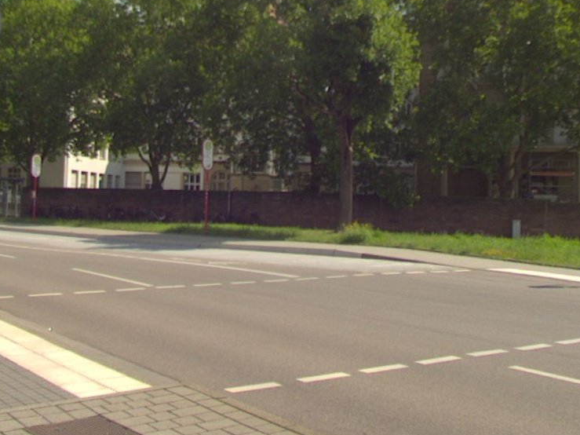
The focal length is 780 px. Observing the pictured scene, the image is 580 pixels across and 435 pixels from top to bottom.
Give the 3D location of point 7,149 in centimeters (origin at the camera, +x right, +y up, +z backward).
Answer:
(-2319, 537, -6209)

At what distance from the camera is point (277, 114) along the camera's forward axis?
52215mm

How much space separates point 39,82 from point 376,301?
148ft

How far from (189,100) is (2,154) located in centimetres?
2286

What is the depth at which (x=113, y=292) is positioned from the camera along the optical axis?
1213 centimetres

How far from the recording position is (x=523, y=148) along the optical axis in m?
48.4

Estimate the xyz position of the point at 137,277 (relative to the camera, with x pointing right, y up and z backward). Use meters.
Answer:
(-2.79, -1.05, -14.13)

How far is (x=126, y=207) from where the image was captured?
5281cm

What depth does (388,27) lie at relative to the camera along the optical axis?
3063 centimetres

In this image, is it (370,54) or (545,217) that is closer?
(370,54)

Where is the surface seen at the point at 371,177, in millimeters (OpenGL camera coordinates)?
(4759, 2342, -47363)

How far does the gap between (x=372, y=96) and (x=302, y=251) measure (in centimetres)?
936

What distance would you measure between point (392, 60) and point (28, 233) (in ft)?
58.2

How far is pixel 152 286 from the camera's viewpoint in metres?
12.8

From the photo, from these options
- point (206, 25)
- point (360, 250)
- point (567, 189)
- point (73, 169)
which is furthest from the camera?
point (73, 169)

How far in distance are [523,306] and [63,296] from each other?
21.5ft

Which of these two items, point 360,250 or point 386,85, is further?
point 386,85

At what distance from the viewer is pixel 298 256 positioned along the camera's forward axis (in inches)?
845

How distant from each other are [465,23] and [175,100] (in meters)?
16.8

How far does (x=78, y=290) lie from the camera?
39.9 ft

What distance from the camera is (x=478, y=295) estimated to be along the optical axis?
41.7 ft

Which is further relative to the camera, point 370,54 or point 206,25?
point 206,25

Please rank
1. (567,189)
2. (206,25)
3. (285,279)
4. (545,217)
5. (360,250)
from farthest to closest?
(567,189)
(206,25)
(545,217)
(360,250)
(285,279)
